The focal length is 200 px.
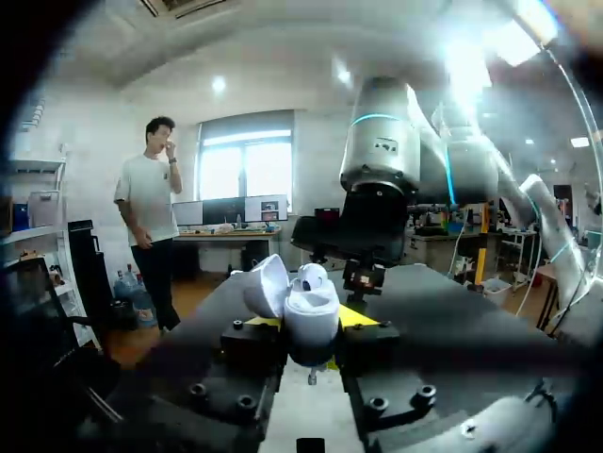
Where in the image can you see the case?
(310, 309)

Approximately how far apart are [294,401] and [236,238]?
2026mm

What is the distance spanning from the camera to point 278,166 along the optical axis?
9.376 feet

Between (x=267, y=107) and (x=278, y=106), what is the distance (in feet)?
0.564

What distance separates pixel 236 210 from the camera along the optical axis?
2.478m

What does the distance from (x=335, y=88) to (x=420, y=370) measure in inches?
112.98

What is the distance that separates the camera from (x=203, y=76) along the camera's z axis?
1.561m

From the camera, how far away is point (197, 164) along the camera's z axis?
109.91 inches

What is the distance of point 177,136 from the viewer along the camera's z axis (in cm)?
251.5

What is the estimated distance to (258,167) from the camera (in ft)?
9.386

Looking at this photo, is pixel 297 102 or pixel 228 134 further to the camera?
pixel 228 134

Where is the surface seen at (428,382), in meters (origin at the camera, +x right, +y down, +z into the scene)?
(0.143, 0.184, 0.155)

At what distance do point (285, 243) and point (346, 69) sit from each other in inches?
94.36

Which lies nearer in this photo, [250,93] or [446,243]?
[446,243]

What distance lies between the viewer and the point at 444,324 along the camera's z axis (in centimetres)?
27.1

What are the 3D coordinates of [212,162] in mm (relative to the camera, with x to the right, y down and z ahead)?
(-1613, -1119, 2846)

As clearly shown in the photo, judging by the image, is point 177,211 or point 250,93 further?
point 177,211

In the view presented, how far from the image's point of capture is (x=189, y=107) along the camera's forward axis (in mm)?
2077
